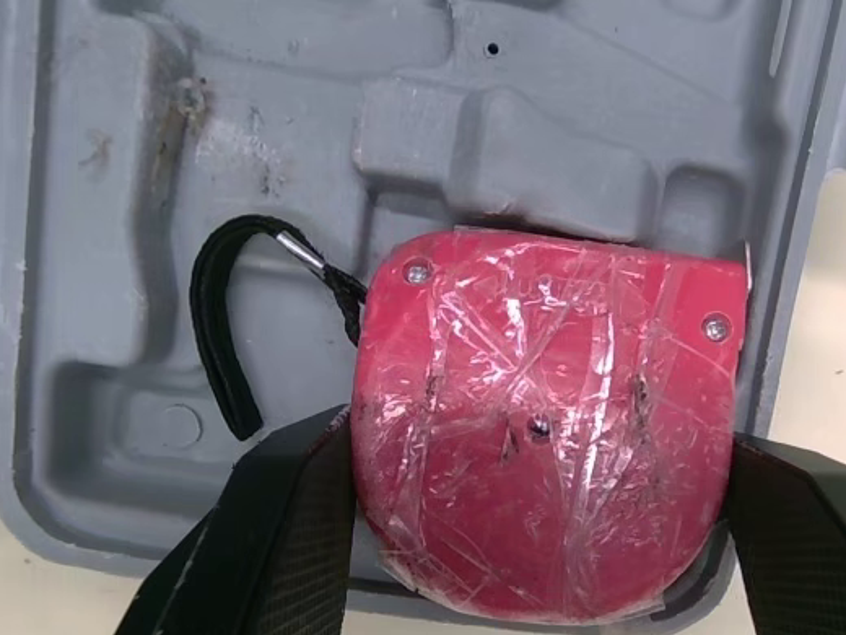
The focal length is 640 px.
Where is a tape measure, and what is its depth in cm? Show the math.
Pixel: (545, 472)
Edge pixels: (437, 599), (476, 230)
Size in the image = sqrt((476 - 437)^2 + (599 - 230)^2) = 371 px
True size: about 5.5 cm
Distance from the camera = focal length * true size / size in the image = 640 * 5.5 / 371 = 9.5 cm
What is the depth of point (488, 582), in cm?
9.1
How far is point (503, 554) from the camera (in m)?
0.09
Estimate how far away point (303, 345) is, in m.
0.11
